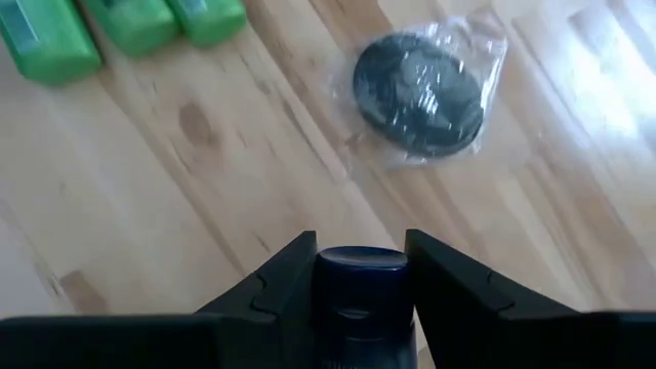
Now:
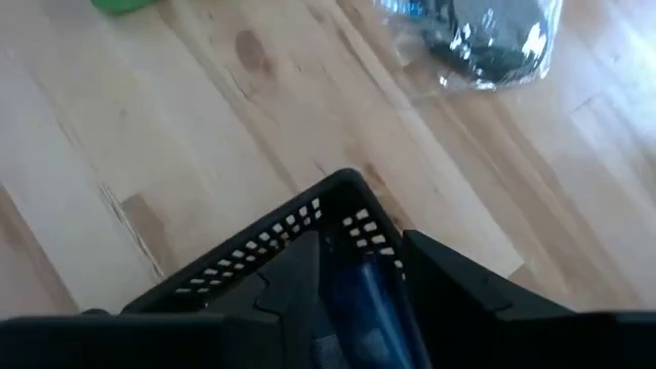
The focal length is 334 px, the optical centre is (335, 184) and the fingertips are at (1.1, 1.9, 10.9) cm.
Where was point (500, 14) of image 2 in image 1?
[437, 92]
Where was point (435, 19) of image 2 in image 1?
[378, 97]
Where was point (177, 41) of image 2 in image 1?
[119, 112]
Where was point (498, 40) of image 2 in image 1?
[435, 119]
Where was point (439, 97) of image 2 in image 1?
[378, 171]
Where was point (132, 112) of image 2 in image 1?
[71, 184]
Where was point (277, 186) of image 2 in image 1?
[218, 258]
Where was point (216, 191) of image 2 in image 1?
[157, 264]
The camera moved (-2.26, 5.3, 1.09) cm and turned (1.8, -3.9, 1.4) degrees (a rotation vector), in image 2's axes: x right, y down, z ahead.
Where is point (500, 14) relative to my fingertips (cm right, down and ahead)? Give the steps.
In image 1: (437, 92)
Lens distortion: small
With the camera's turn undone = (437, 92) rotated by (-1.8, 3.9, -1.4) degrees = (459, 98)
Disparity in y = 98 − 14 = 84 px
Pixels from centre = 98 − 184 = -86 px
Depth = (focal length × move down − pixels from centre × move ahead) / disparity = (334 × 5.3 − (-86) × 1.09) / 84 = (1770.2 − (-93.74)) / 84 = 1863.94 / 84 = 22.2 cm
Right of the camera ≈ 11.2 cm
Down from the camera ≈ -11.5 cm
From the fingertips = (right, down, depth) − fingertips = (11.2, -11.5, 22.2) − (1.1, 1.9, 10.9) = (10.1, -13.4, 11.3) cm
Between the fingers? no
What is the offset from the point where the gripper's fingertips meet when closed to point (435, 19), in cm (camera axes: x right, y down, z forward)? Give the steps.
In image 1: (378, 97)
Lens distortion: small
With the camera's turn undone = (378, 97) rotated by (-1.8, 3.9, -1.4) degrees = (399, 106)
Disparity in y = 106 − 19 = 87 px
Pixels from centre = 106 − 184 = -78 px
Depth = (focal length × move down − pixels from centre × move ahead) / disparity = (334 × 5.3 − (-78) × 1.09) / 87 = (1770.2 − (-85.02)) / 87 = 1855.22 / 87 = 21.3 cm
Right of the camera = (x − centre x) × depth / focal length = (435 − 335) × 21.3 / 334 = 6.4 cm
Down from the camera = (y − centre y) × depth / focal length = (19 − 184) × 21.3 / 334 = -10.5 cm
From the fingertips = (right, down, depth) − fingertips = (6.4, -10.5, 21.3) − (1.1, 1.9, 10.9) = (5.3, -12.4, 10.4) cm
Between the fingers? no
